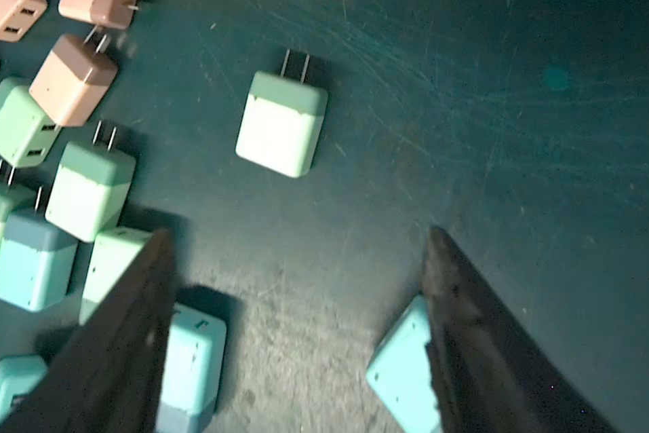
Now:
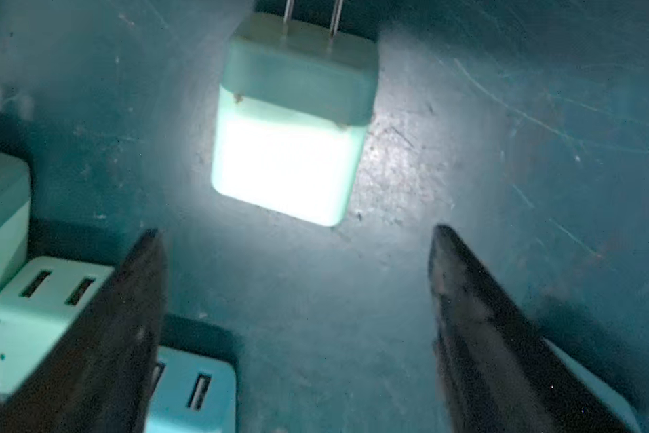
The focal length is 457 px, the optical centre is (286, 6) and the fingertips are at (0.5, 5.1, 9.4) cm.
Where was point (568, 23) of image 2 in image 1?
[421, 87]
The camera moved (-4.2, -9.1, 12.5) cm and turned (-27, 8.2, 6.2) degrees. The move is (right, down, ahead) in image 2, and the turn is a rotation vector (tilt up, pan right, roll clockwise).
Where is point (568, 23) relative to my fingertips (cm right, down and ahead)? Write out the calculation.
Match in image 1: (421, 87)
Lens distortion: small
Corrected for the turn = (421, 87) rotated by (27, -8.2, -6.2) degrees = (351, -144)
Disparity in x = 351 - 568 = -217 px
Pixels from centre = 351 - 286 = 65 px
Depth = (focal length * move right - pixels from centre * move ahead) / disparity = (457 * (-4.2) - 65 * 12.5) / (-217) = (-1919.4 - 812.5) / (-217) = -2731.9 / (-217) = 12.6 cm
Right of the camera = (x - centre x) * depth / focal length = (568 - 286) * 12.6 / 457 = 7.8 cm
Down from the camera = (y - centre y) * depth / focal length = (23 - 6) * 12.6 / 457 = 0.5 cm
Offset = (right, down, depth) - fingertips = (7.8, 0.5, 12.6) - (0.5, 5.1, 9.4) = (7.3, -4.6, 3.2) cm
Would closing now pinch that exact spot? no
